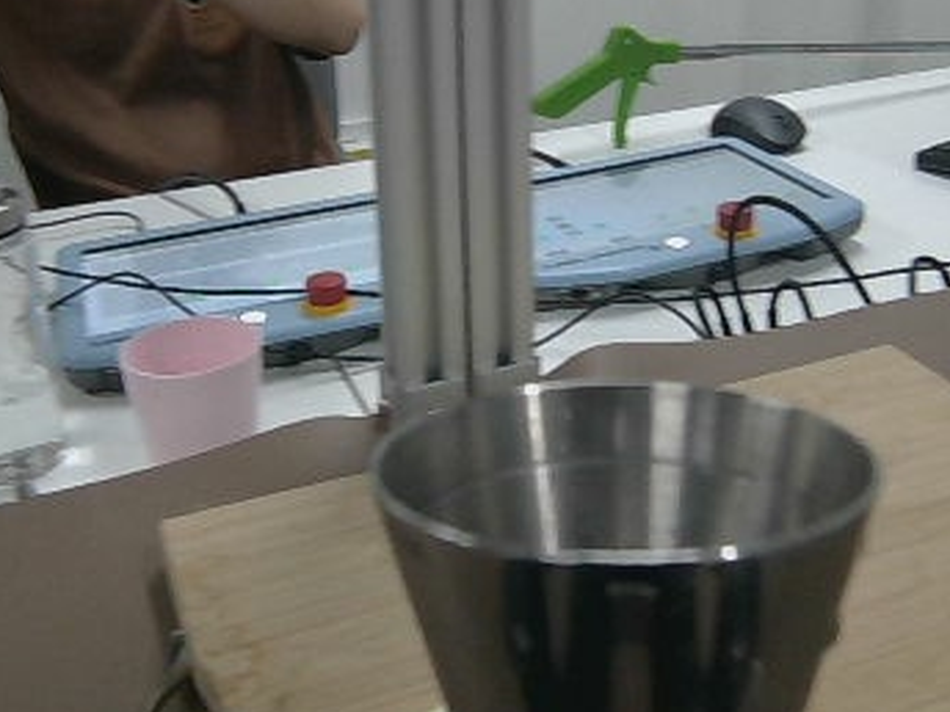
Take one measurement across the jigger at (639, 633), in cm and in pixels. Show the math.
Physical size ≈ 5.2 cm
Edge pixels: (423, 633), (835, 633)
Apparent size = 835 − 423 = 412 px
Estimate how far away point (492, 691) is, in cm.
15.3
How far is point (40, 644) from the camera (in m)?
0.440
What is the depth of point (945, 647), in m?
0.395
